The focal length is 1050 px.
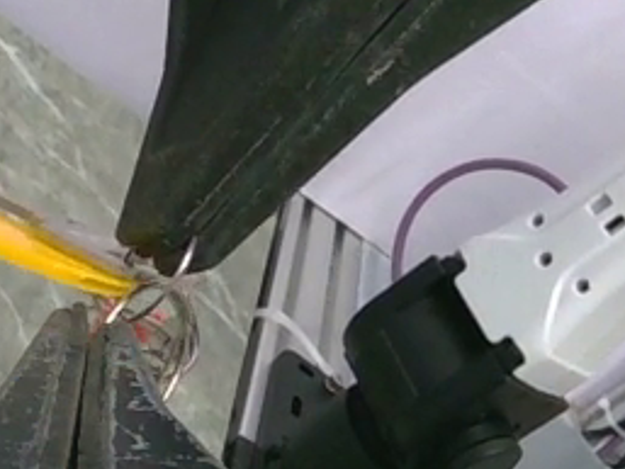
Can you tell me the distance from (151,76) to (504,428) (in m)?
0.390

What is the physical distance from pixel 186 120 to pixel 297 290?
543mm

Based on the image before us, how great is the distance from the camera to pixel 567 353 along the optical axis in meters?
0.433

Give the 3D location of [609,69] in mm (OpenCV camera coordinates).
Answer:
(188, -108, 721)

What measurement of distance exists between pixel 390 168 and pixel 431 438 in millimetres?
346

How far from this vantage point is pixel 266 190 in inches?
5.79

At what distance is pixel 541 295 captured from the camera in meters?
0.432

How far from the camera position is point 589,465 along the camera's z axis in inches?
31.26

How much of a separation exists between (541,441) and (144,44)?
1.280 feet

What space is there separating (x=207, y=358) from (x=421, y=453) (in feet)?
0.526

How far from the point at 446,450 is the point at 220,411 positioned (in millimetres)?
141

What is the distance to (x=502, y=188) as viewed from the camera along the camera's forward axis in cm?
77.1

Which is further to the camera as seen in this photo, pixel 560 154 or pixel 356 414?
pixel 560 154

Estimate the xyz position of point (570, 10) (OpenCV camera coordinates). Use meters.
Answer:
(0.161, -0.144, 0.703)

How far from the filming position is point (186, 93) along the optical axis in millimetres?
151

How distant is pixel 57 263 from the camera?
152 millimetres

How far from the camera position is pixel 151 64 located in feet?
2.394

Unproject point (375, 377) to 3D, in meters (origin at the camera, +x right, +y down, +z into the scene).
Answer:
(0.025, 0.062, 0.469)

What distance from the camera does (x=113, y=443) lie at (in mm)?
94
